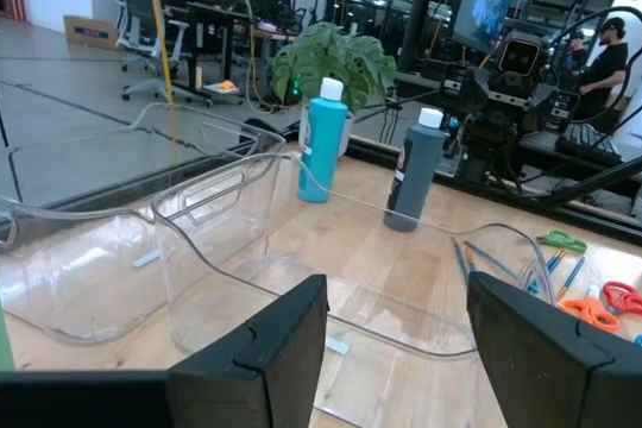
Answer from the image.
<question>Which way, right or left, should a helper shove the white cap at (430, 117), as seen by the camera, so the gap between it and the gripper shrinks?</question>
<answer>left</answer>
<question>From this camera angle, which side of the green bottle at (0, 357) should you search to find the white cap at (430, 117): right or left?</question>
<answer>right</answer>
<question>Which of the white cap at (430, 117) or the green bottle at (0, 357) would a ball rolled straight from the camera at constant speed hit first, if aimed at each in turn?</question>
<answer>the green bottle</answer>
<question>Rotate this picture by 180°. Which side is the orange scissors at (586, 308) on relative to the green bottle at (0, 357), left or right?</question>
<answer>left</answer>
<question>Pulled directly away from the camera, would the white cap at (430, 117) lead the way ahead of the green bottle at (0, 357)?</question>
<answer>yes</answer>
